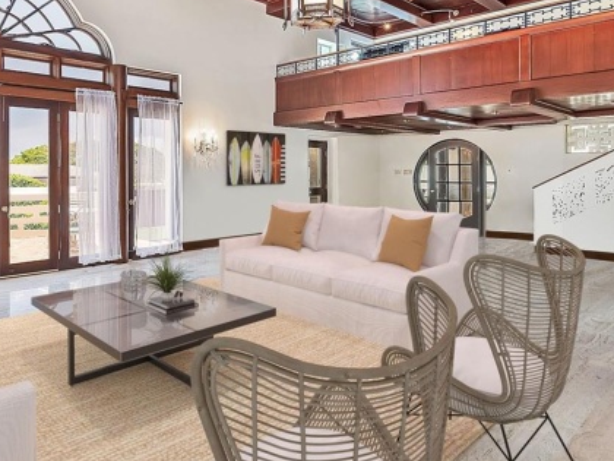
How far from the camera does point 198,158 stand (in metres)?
7.35

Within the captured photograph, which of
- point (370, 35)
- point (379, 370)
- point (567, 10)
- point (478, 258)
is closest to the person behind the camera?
point (379, 370)

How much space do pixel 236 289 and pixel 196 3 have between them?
4783 mm

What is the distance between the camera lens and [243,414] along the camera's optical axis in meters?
0.85

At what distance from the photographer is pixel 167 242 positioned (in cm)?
695

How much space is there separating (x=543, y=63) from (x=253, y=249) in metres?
4.18

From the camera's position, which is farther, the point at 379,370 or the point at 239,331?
the point at 239,331

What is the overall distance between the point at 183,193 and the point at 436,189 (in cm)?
598

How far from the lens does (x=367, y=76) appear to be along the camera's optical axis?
7.53 meters

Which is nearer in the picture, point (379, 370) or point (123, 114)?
point (379, 370)

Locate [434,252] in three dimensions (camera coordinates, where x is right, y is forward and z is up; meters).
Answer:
(1.03, 4.19, -0.15)

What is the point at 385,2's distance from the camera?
8209 millimetres

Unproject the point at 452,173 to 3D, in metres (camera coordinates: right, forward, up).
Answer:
(3.04, 10.64, 1.28)

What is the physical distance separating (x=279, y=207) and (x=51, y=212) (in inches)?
117

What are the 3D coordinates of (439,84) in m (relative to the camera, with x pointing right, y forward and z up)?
(1.81, 6.79, 2.07)

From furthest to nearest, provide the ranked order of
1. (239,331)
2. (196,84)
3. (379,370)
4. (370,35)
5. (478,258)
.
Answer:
(370,35) > (196,84) > (239,331) > (478,258) > (379,370)

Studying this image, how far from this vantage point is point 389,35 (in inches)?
415

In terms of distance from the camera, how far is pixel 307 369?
806 millimetres

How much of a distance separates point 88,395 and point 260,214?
5816 mm

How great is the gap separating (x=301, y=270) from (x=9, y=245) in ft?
12.1

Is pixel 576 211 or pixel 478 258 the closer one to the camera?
pixel 478 258

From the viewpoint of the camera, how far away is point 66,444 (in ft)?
7.66

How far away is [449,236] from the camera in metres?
4.19
